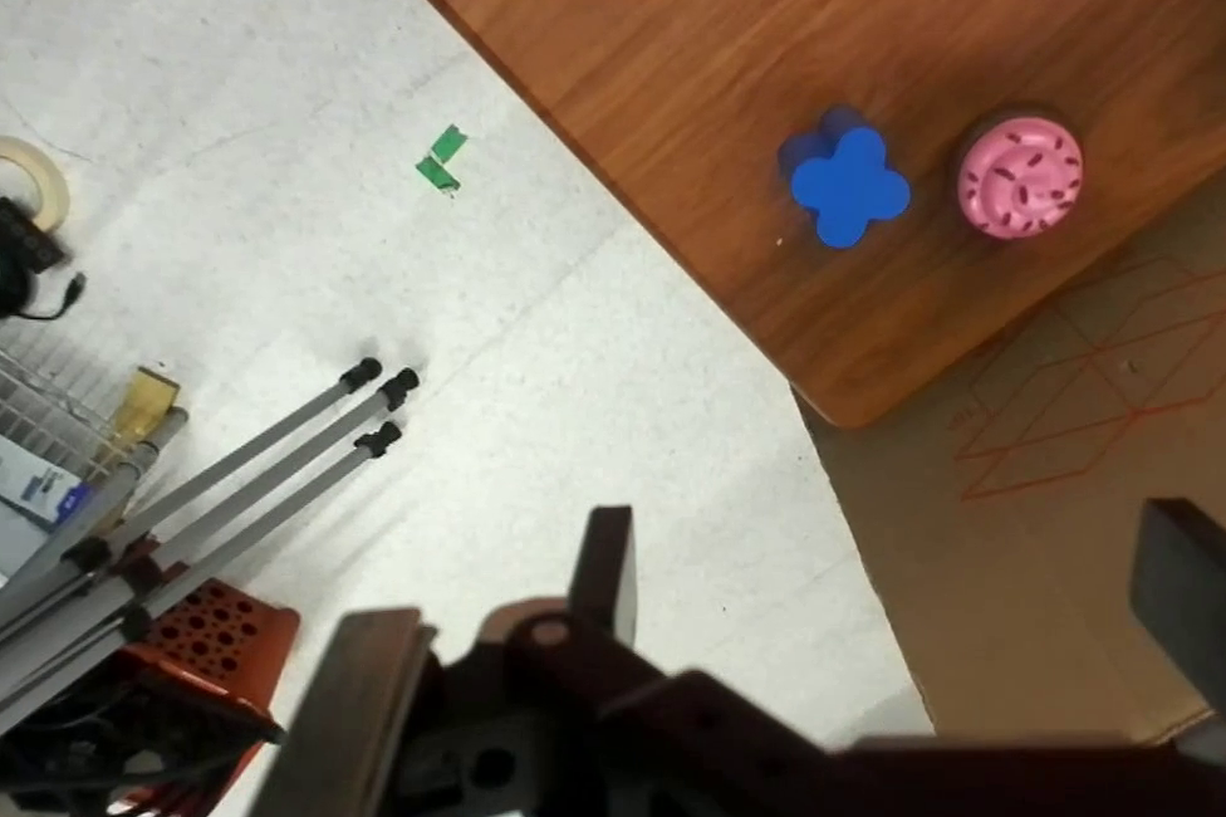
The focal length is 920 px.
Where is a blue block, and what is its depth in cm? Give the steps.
Location: (854, 194)
Edge pixels: (800, 205), (885, 148)
Size in the image = sqrt((885 - 800)^2 + (205 - 148)^2) = 102 px
Physical size ≈ 3.5 cm
Depth = focal length * physical size / size in the image = 920 * 3.5 / 102 = 31.6 cm
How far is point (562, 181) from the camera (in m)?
1.08
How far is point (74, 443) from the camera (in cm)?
111.8
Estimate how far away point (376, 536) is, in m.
1.32
